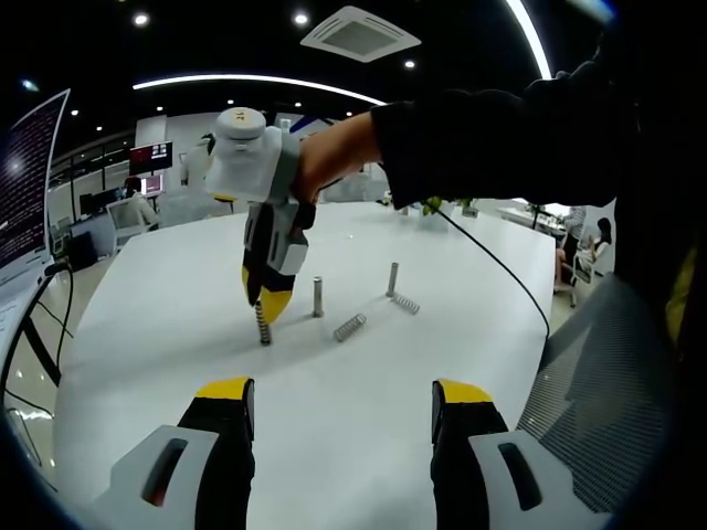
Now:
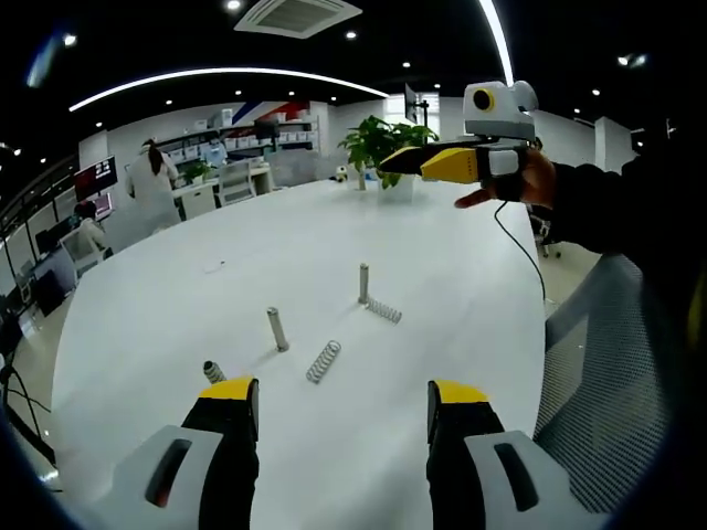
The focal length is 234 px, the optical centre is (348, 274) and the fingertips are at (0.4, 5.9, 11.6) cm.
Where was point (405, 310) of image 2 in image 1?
[424, 305]
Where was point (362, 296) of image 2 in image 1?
[390, 290]
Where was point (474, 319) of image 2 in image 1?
[481, 324]
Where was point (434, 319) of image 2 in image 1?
[447, 317]
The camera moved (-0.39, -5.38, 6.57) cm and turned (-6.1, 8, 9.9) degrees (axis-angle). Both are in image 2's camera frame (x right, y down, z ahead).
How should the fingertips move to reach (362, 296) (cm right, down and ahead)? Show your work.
Same point in image 1: (390, 290)
Lens distortion: small
With the camera's turn undone = (390, 290) rotated by (6.1, -8, -9.9) degrees = (357, 261)
Disparity in y = 261 - 296 = -35 px
Pixels from centre = 261 - 274 = -13 px
Depth = (focal length * move down - pixels from centre * move ahead) / disparity = (234 * (-5.38) - (-13) * 6.57) / (-35) = (-1258.92 - (-85.41)) / (-35) = -1173.51 / (-35) = 33.5 cm
Right of the camera = (x - centre x) * depth / focal length = (362 - 348) * 33.5 / 234 = 2.0 cm
Down from the camera = (y - centre y) * depth / focal length = (296 - 274) * 33.5 / 234 = 3.1 cm
From the fingertips = (right, down, depth) - fingertips = (2.0, 3.1, 33.5) - (0.4, 5.9, 11.6) = (1.6, -2.8, 21.9) cm
Between the fingers? no
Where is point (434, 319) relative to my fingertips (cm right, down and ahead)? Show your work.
Same point in image 1: (447, 317)
Lens distortion: small
With the camera's turn undone = (447, 317) rotated by (6.1, -8, -9.9) degrees = (413, 276)
Disparity in y = 276 - 319 = -43 px
Pixels from centre = 276 - 274 = 2 px
Depth = (focal length * move down - pixels from centre * move ahead) / disparity = (234 * (-5.38) - 2 * 6.57) / (-43) = (-1258.92 - 13.14) / (-43) = -1272.06 / (-43) = 29.6 cm
Right of the camera ~ 11.5 cm
Down from the camera ~ 6.0 cm
From the fingertips = (right, down, depth) - fingertips = (11.5, 6.0, 29.6) - (0.4, 5.9, 11.6) = (11.1, 0.1, 18.0) cm
Between the fingers? no
